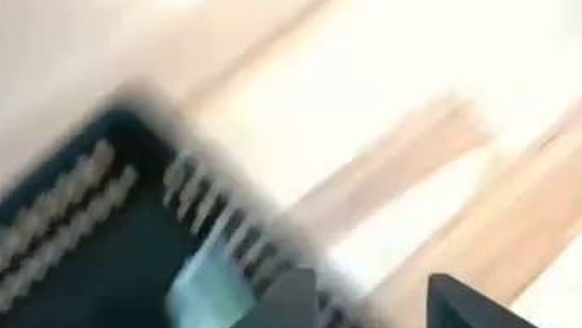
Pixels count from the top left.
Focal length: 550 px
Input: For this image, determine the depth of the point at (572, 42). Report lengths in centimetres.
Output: Somewhere near 23.5 cm.
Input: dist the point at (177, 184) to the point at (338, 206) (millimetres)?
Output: About 60 mm apart.
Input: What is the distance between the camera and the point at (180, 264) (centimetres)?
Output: About 19.3 cm.
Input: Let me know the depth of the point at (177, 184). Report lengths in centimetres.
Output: 19.8 cm, roughly.
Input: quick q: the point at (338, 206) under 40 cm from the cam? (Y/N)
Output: Y
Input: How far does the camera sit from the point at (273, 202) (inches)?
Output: Estimated at 8.0 in.
